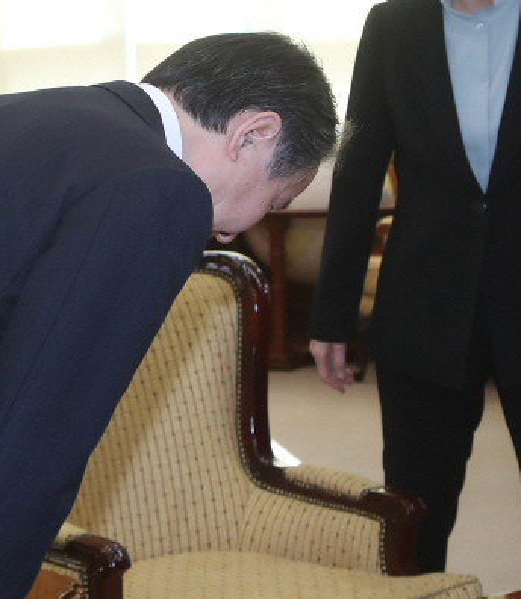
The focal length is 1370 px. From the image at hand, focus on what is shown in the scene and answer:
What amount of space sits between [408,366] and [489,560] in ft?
5.79

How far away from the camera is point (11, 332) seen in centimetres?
126

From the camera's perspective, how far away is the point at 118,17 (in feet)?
24.1

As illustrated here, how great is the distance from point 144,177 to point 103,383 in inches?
7.7

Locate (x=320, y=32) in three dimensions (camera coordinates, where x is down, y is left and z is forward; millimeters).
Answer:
(-1454, -324, 7506)

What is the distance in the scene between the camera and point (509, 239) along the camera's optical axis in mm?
2586

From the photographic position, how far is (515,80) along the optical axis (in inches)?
101

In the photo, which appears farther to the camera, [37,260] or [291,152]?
[291,152]

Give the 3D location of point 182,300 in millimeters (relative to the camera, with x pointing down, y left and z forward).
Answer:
(2, 171, 3003)

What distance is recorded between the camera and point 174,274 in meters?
1.30

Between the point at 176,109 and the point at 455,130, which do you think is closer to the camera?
the point at 176,109

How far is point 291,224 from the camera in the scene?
6.55 metres

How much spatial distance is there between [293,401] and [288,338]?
0.71m

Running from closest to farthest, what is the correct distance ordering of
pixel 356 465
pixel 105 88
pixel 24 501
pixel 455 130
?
1. pixel 24 501
2. pixel 105 88
3. pixel 455 130
4. pixel 356 465

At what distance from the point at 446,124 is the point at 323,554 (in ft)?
2.95

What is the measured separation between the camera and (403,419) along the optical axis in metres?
2.73

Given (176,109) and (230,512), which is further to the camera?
(230,512)

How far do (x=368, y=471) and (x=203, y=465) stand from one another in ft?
7.22

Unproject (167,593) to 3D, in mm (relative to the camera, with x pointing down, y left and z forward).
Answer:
(565, 179, 2629)

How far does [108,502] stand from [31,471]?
171cm

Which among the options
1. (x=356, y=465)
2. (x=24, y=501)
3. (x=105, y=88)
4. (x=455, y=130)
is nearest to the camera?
(x=24, y=501)

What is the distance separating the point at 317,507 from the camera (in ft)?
9.32

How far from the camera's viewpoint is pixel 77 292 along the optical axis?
4.08ft
